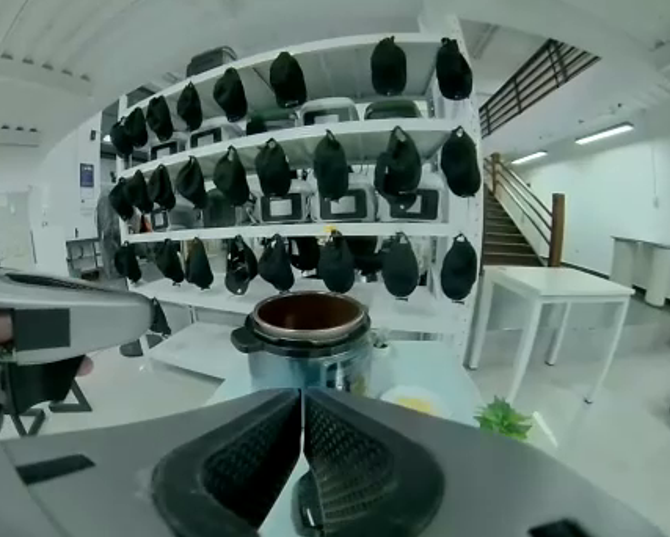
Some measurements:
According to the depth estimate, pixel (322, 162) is 85.2 cm from the camera.
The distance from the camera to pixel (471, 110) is 80.4 cm.
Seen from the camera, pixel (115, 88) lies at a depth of 155.2 cm.
